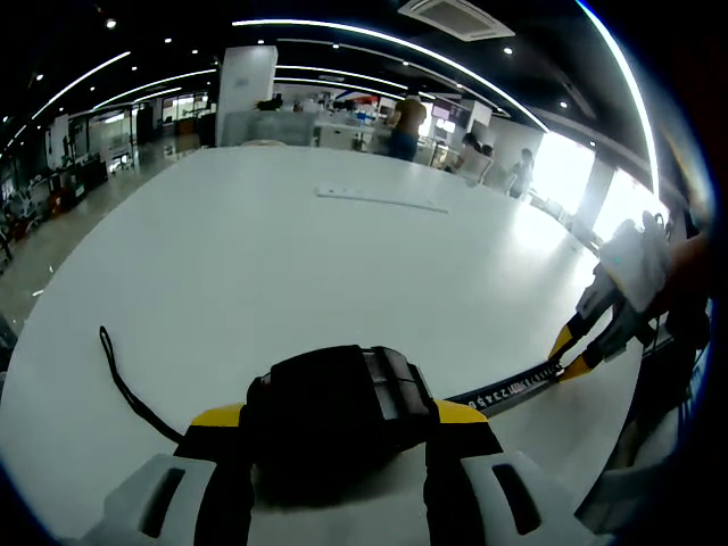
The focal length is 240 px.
Which is further into the scene, the spot at pixel column 345, row 309 or the case seen at column 339, row 422?
=> Looks like the spot at pixel column 345, row 309.
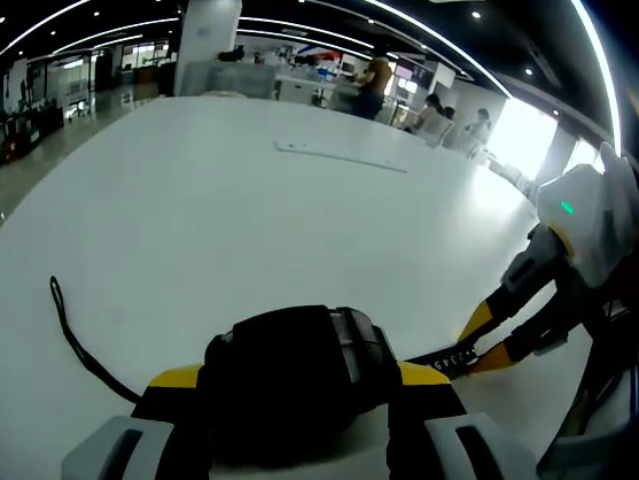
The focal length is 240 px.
Which is further into the scene, the black tape measure case seen at column 290, row 412 or the spot at pixel column 442, row 271?
=> Looks like the spot at pixel column 442, row 271.
